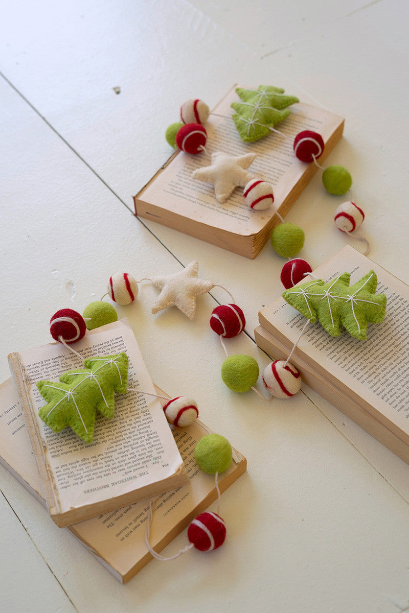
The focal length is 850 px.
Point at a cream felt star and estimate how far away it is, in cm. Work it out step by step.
Pixel: (181, 290)
Edge pixels: (152, 307), (210, 281)
Span in pixels = sqrt((210 - 152)^2 + (307 - 281)^2) = 64 px
Actual span: about 4.8 cm
Distance = focal length * actual span / span in pixels = 850 * 4.8 / 64 = 63.8 cm
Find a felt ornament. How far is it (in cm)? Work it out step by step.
Pixel: (340, 303)
Edge pixels: (282, 296), (384, 307)
Span in pixels = sqrt((384 - 282)^2 + (307 - 296)^2) = 103 px
Actual span: about 7.1 cm
Distance = focal length * actual span / span in pixels = 850 * 7.1 / 103 = 58.6 cm
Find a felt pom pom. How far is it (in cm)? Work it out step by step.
Pixel: (206, 531)
Edge pixels: (196, 548), (218, 515)
Span in pixels = sqrt((218 - 196)^2 + (548 - 515)^2) = 40 px
Actual span: about 2.5 cm
Distance = focal length * actual span / span in pixels = 850 * 2.5 / 40 = 53.1 cm
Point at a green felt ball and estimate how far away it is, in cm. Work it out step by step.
Pixel: (213, 453)
Edge pixels: (211, 434), (214, 473)
Span in pixels = sqrt((214 - 211)^2 + (473 - 434)^2) = 39 px
Actual span: about 2.6 cm
Distance = focal length * actual span / span in pixels = 850 * 2.6 / 39 = 56.7 cm
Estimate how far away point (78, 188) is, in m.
0.72
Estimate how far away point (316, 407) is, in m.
0.60
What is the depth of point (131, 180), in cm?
72.6
